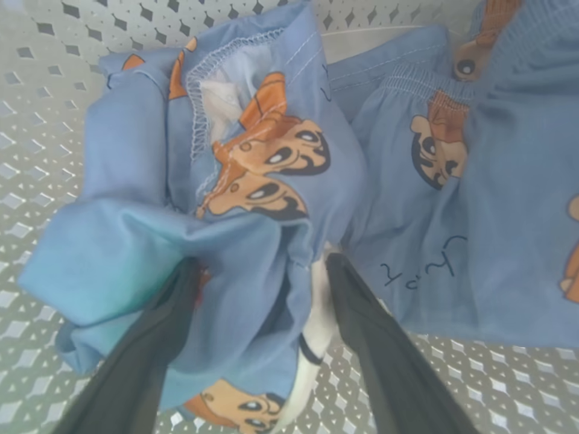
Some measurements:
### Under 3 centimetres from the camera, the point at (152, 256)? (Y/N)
N

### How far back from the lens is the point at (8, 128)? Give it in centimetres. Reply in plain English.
Roughly 10.3 centimetres.

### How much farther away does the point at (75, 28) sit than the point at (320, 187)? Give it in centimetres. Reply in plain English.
I'd say 2.9 centimetres.

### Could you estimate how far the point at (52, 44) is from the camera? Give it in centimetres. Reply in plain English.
It's about 11.3 centimetres away.

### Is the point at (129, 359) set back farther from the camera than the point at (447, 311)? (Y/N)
N

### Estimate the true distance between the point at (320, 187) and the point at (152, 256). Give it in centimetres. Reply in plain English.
The distance is about 5.2 centimetres.

